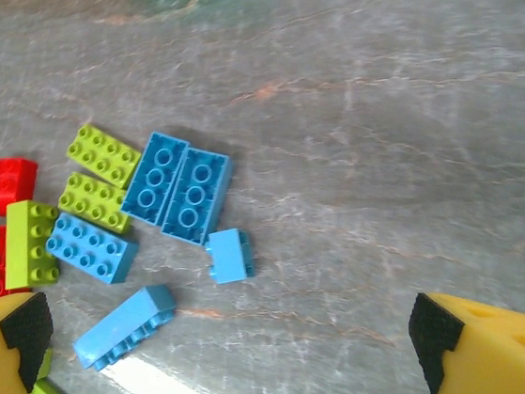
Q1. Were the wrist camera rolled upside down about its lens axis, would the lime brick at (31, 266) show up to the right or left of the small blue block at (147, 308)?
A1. right

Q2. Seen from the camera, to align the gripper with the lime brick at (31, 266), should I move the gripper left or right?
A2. left

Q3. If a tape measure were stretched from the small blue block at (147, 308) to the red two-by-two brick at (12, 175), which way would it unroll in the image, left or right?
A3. left

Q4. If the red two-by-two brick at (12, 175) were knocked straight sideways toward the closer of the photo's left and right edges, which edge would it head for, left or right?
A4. left

